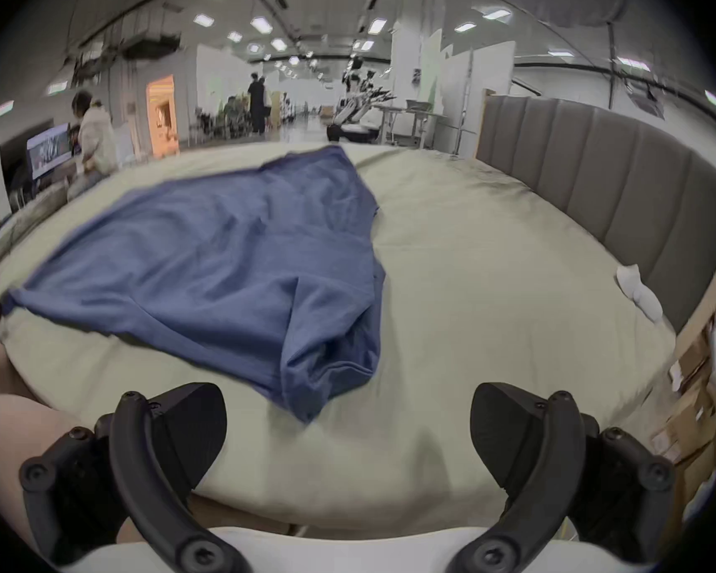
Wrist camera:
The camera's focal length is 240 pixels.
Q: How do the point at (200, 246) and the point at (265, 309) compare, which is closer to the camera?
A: The point at (265, 309)
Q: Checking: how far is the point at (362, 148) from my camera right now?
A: ~0.809 m
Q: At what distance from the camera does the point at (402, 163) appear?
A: ~0.624 m
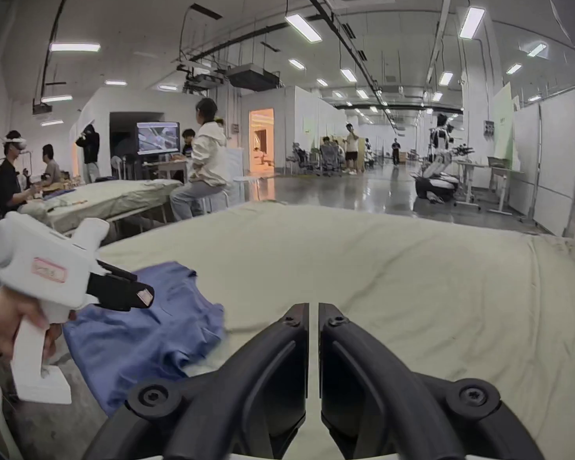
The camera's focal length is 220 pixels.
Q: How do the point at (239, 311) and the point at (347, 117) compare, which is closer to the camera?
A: The point at (239, 311)
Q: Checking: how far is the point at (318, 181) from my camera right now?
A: ~5.714 m
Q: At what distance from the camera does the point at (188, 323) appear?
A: ~0.321 m
